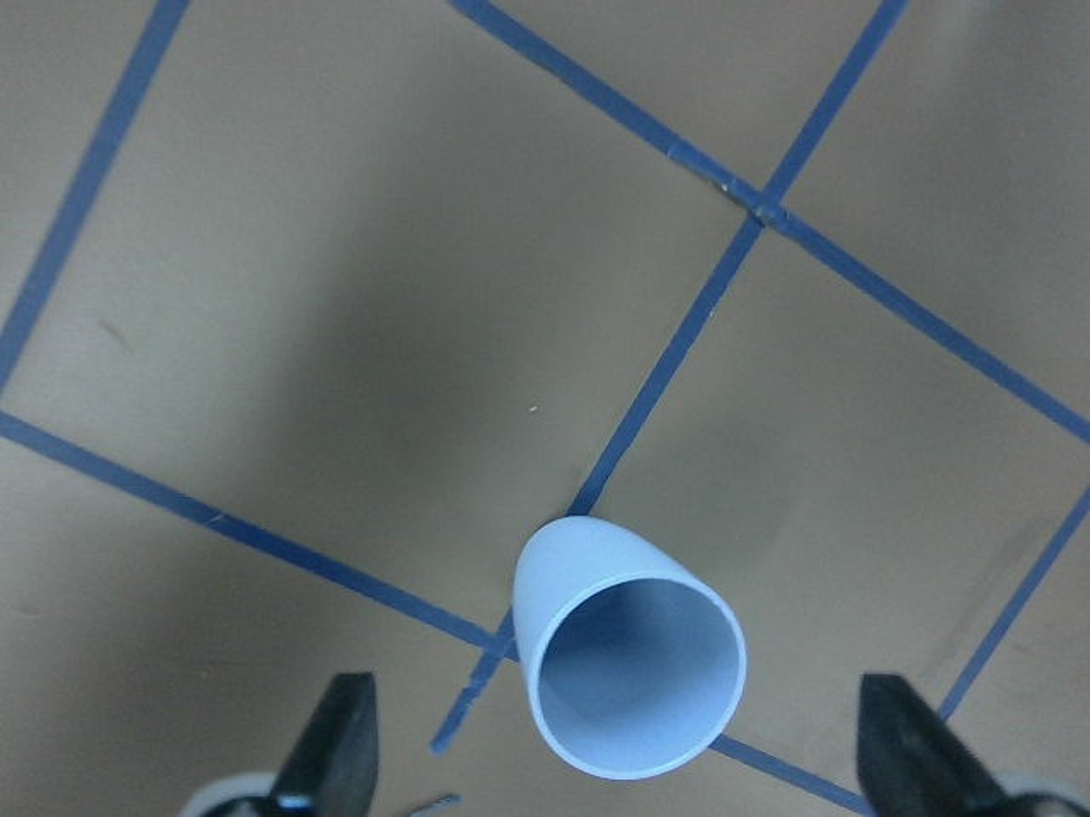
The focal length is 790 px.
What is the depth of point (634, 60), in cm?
33.4
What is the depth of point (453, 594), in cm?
37.2
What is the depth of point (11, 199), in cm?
30.5
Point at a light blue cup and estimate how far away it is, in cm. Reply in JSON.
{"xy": [631, 645], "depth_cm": 35.6}
